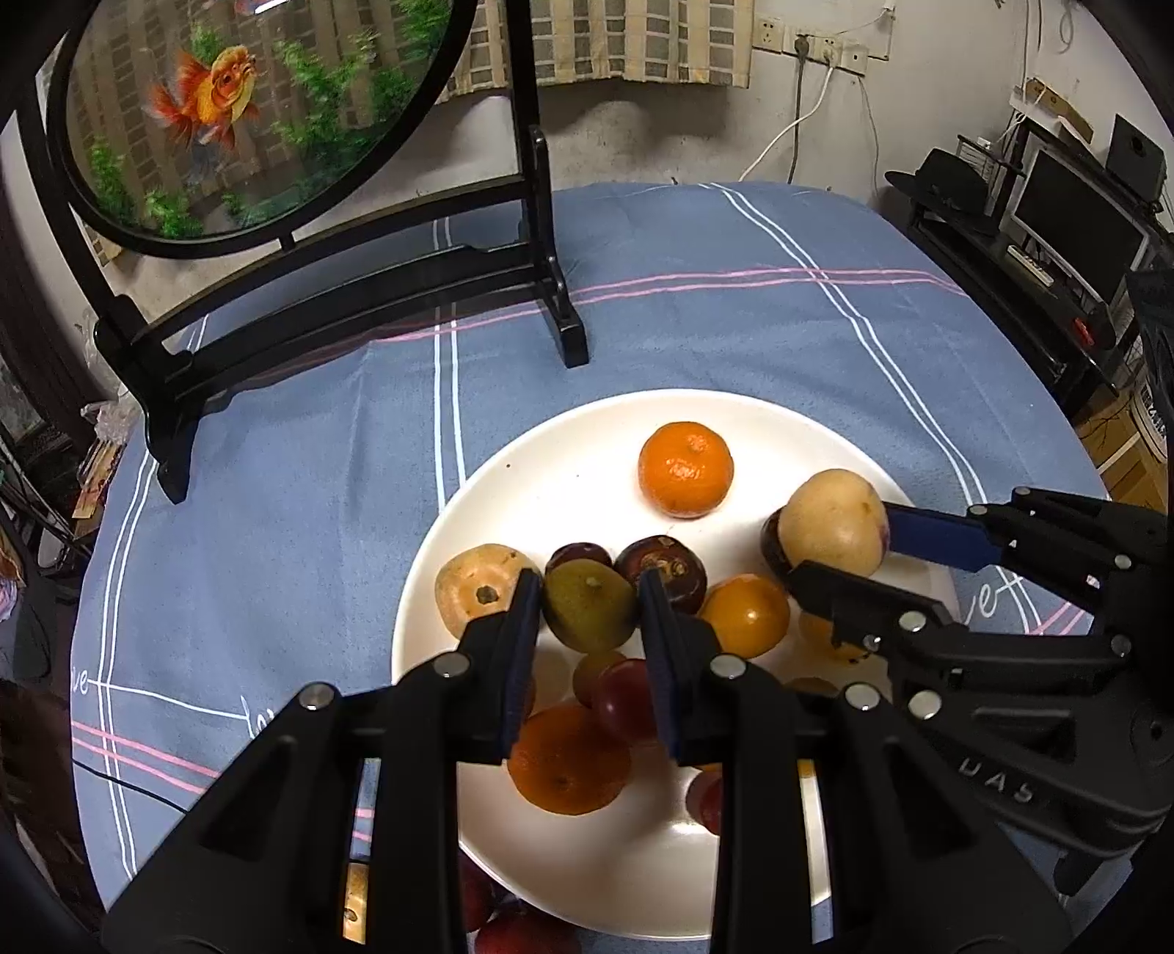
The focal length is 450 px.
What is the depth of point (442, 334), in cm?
31.9
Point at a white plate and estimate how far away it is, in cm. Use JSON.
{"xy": [558, 470], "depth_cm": 22.1}
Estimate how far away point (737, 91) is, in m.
0.67
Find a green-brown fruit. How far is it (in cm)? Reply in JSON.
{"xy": [589, 604], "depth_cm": 11.1}
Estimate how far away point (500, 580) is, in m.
0.17
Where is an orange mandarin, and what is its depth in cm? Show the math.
Pixel: (684, 468)
Edge pixels: (644, 443), (725, 497)
Size in the image = sqrt((725 - 644)**2 + (497 - 443)**2) = 97 px
True size ~ 4.5 cm
Distance from the camera = focal length * true size / size in the image = 450 * 4.5 / 97 = 20.9 cm
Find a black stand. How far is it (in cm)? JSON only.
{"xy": [353, 294], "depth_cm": 27.3}
